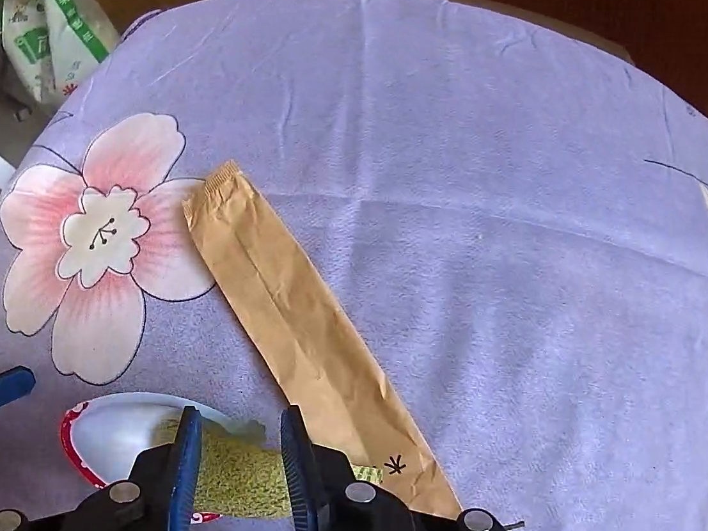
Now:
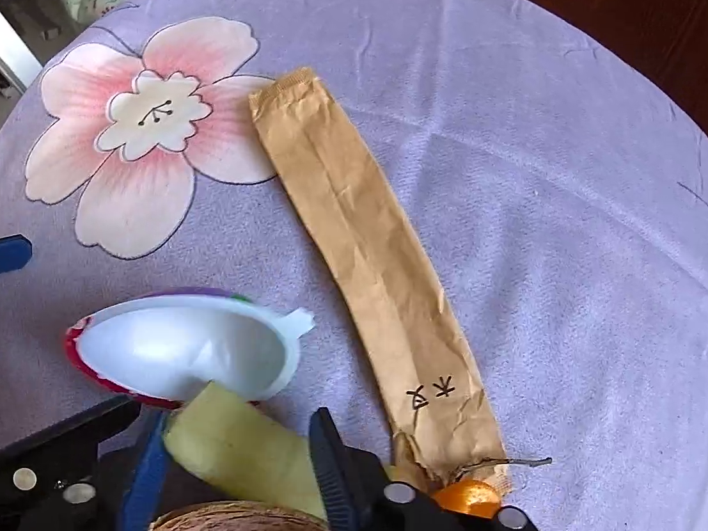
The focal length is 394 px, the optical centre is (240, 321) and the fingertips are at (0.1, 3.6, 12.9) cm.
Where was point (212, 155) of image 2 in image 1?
[155, 274]
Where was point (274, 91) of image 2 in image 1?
[203, 195]
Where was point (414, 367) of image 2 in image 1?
[364, 450]
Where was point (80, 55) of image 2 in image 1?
[29, 180]
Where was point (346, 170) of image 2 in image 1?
[278, 268]
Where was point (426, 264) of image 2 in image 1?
[363, 351]
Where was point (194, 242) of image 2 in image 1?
[152, 363]
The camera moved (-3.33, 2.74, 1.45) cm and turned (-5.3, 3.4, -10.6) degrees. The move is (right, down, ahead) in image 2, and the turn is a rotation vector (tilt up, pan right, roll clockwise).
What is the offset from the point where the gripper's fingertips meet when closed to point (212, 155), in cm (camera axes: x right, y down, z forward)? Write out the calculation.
Match in image 1: (155, 274)
Lens distortion: small
Corrected for the turn = (155, 274) rotated by (5.3, -3.4, 10.6) degrees = (143, 218)
Shift in x = 143 - 212 = -69 px
Pixels from centre = 143 - 240 = -97 px
Depth = (focal length × move right - pixels from centre × move ahead) / shift = (394 × (-3.33) - (-97) × 1.45) / (-69) = (-1312.02 - (-140.65)) / (-69) = -1171.37 / (-69) = 17.0 cm
Right of the camera ≈ -1.3 cm
Down from the camera ≈ -7.6 cm
From the fingertips = (right, down, depth) - fingertips = (-1.3, -7.6, 17.0) - (0.1, 3.6, 12.9) = (-1.4, -11.2, 4.1) cm
Between the fingers? no
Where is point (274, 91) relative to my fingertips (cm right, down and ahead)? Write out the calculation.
Match in image 1: (203, 195)
Lens distortion: too large to triangulate
Depth by eye ≈ 16.5 cm
Right of the camera ≈ 1.6 cm
Down from the camera ≈ -11.0 cm
From the fingertips = (right, down, depth) - fingertips = (1.6, -11.0, 16.5) - (0.1, 3.6, 12.9) = (1.5, -14.6, 3.6) cm
Between the fingers? no
